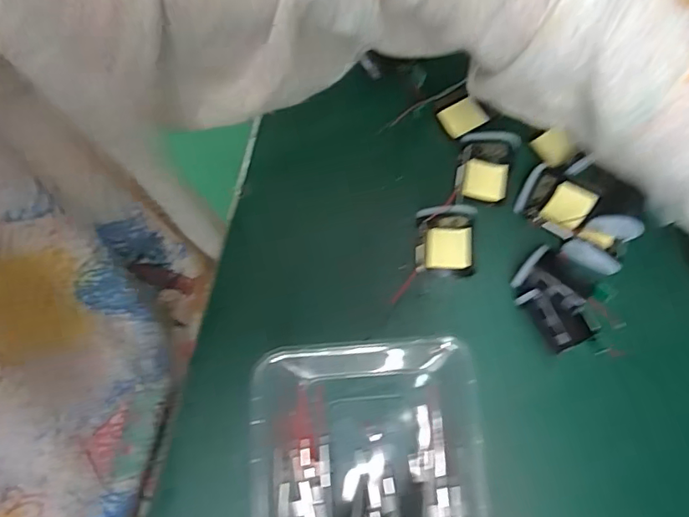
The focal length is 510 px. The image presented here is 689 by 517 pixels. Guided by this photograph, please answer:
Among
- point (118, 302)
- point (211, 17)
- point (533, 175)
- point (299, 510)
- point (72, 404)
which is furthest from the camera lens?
point (533, 175)

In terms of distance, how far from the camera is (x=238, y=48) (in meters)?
0.210

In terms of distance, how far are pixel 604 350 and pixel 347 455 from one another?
16.7cm

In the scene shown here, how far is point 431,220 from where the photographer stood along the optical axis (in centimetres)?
31.7

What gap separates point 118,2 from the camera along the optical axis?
0.565 feet

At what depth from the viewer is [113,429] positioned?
25.5 centimetres

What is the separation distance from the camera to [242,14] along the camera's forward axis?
19.6 cm

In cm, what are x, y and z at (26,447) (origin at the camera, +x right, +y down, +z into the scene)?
(-12.0, 7.3, 21.1)

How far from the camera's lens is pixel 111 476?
259 millimetres

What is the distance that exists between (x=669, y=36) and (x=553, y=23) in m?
0.048

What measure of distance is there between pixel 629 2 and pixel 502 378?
21.2cm

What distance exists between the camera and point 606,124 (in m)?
0.227

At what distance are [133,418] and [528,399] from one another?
0.222 m

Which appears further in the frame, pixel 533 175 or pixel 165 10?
pixel 533 175

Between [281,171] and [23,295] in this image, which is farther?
[281,171]

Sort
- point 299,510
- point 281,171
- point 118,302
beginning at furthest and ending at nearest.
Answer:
point 281,171
point 299,510
point 118,302

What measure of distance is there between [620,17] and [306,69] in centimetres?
13.8

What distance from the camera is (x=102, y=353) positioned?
0.246 m

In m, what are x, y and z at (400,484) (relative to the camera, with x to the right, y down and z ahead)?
(0.033, 0.130, 0.289)

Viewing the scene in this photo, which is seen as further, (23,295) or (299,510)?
(299,510)

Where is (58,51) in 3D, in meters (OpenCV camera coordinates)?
(-0.087, -0.063, 0.172)

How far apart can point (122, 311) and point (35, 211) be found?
0.233 ft

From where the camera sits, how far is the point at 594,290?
299mm
